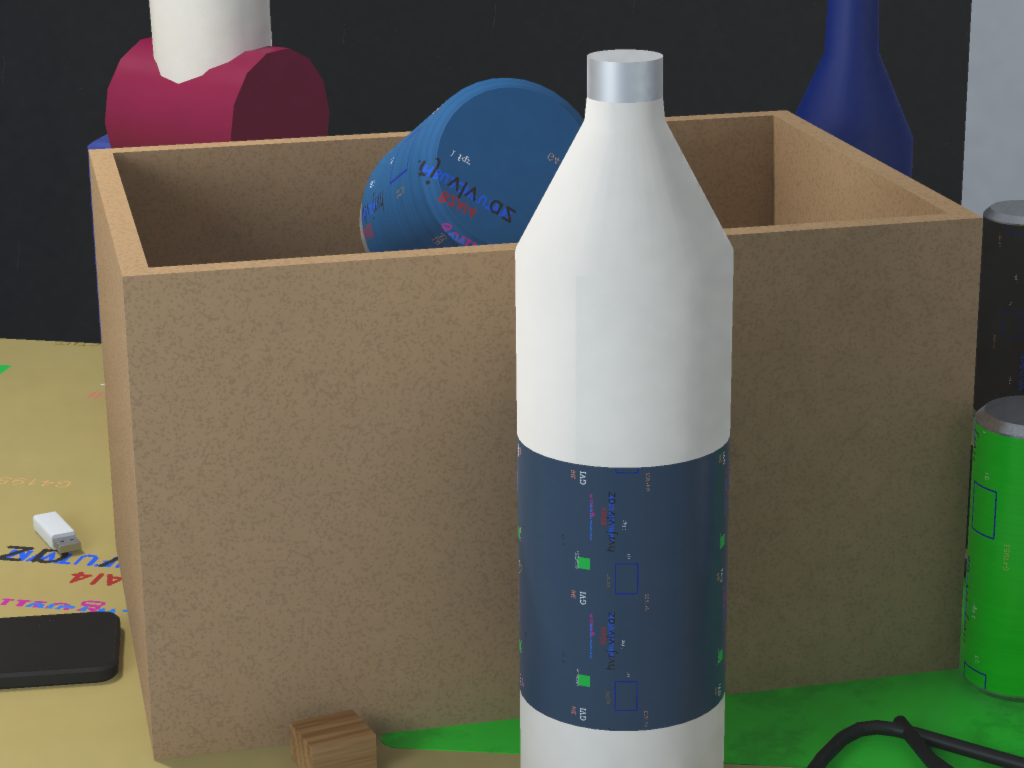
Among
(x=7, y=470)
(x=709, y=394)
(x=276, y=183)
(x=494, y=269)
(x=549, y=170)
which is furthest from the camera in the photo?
(x=7, y=470)

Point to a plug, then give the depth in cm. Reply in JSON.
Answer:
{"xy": [56, 532], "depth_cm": 124.1}

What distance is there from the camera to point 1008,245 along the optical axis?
1.387 metres

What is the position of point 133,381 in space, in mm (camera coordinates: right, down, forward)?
(-158, -1, 951)

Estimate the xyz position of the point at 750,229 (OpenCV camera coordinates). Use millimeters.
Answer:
(105, -68, 1002)

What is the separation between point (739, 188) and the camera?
125.4 centimetres

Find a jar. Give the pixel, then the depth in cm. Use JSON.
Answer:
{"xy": [469, 169], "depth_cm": 103.5}

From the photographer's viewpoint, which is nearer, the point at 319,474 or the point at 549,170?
the point at 319,474

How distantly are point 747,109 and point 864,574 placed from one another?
3309mm

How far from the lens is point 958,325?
1.031m

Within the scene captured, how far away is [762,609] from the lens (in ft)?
3.449

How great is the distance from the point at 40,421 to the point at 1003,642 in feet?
2.208

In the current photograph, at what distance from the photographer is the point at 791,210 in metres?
1.230

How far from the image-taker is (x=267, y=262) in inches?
37.65

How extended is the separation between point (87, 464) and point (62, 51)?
2.277 metres

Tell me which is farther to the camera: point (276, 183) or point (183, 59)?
point (183, 59)

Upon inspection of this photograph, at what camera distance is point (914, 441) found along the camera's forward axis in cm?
104.3

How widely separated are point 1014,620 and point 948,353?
0.125m

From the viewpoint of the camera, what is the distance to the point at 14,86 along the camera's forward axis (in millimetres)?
3507
